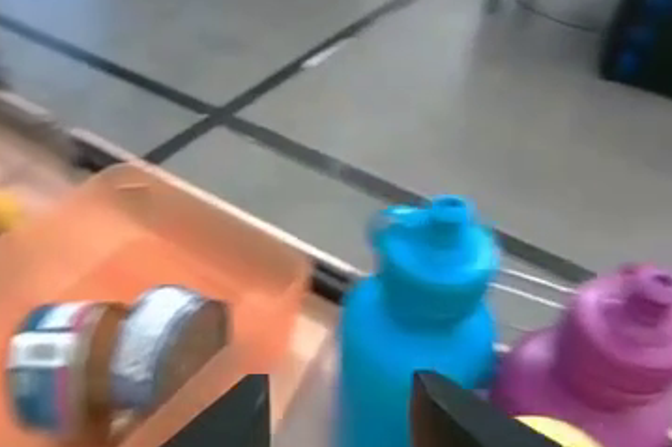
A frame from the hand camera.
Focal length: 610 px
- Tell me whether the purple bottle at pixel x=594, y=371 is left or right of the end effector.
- The lateral correction needed for the purple bottle at pixel x=594, y=371 is to the right.
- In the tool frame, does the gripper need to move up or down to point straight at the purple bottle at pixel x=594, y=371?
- In the end effector's frame, the vertical direction toward the purple bottle at pixel x=594, y=371 is down.
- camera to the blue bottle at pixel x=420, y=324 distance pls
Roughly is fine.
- In camera coordinates, the blue bottle at pixel x=420, y=324 has a depth of 25 centimetres.
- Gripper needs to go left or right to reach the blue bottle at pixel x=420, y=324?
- Measured against the claw, the blue bottle at pixel x=420, y=324 lies right.
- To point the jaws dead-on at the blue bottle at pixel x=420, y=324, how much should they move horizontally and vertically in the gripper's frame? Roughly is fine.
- To center the blue bottle at pixel x=420, y=324 on the tool axis, the gripper moves 4 centimetres right and 4 centimetres down.
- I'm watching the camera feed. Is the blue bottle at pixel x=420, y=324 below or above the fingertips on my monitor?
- In the image, the blue bottle at pixel x=420, y=324 is above the fingertips.
